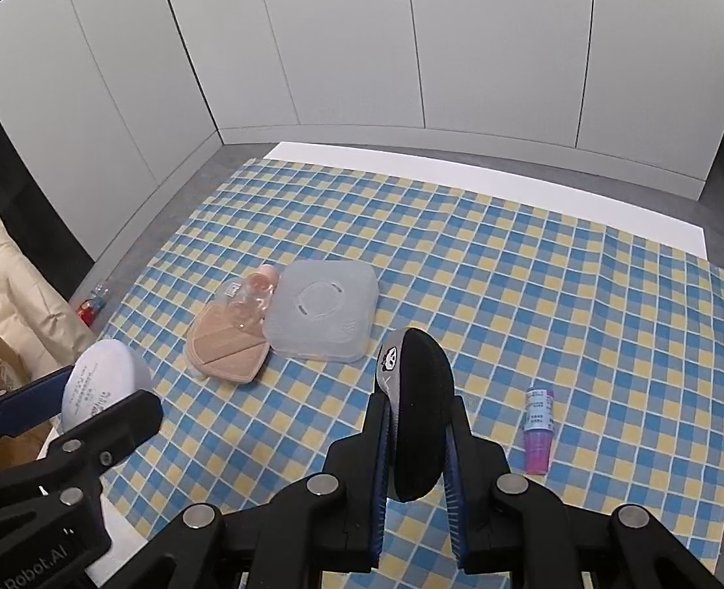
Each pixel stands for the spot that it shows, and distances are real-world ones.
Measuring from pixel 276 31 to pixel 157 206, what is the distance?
2.483 ft

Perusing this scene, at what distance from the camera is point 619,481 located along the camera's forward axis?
19.9 centimetres

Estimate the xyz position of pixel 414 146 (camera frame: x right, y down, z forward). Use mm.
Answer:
(165, -489, 1258)

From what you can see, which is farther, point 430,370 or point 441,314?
point 441,314

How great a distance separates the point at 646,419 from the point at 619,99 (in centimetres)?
98.4

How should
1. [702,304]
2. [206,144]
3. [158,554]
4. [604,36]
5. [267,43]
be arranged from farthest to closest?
1. [206,144]
2. [267,43]
3. [604,36]
4. [702,304]
5. [158,554]

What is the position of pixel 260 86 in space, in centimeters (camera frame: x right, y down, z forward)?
(-38.2, -73.8, 127.3)

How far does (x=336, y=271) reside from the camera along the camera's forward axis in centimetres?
32.1

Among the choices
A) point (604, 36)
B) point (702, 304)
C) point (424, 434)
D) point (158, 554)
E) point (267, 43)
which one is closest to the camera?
point (158, 554)

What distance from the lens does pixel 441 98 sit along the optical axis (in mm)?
1072

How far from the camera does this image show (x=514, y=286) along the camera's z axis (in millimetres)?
310

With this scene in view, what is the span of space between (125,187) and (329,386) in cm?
129.5

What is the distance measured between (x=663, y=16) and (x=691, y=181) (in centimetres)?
52.6

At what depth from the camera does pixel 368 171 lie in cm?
44.3

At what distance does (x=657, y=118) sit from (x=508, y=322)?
0.983 meters

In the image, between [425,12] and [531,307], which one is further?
[425,12]

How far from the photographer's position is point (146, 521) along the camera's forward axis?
24.5 cm

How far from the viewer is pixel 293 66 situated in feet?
3.809

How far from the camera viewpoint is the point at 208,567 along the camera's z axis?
0.176 feet

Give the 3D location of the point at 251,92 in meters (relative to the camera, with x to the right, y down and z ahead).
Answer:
(-0.422, -0.735, 1.307)

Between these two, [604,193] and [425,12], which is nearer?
[425,12]

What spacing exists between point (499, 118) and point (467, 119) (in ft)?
0.321

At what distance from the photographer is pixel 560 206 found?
1.173 feet
